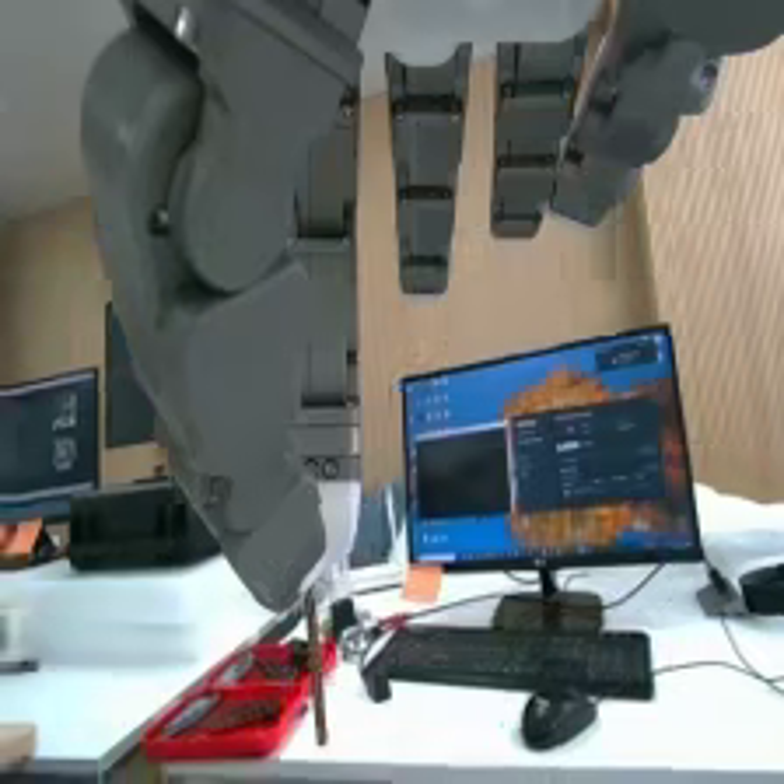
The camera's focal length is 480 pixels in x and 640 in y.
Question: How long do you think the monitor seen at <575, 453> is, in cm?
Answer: Based on the photo, the length of the monitor seen at <575, 453> is estimated at 52.2 centimeters.

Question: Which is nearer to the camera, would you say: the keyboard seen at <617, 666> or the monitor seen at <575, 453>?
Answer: Of the keyboard seen at <617, 666> and the monitor seen at <575, 453>, the shallower in depth is the keyboard.

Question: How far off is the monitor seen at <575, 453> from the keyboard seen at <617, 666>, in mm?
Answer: The estimated distance from the monitor seen at <575, 453> to the keyboard seen at <617, 666> is 307 millimeters.

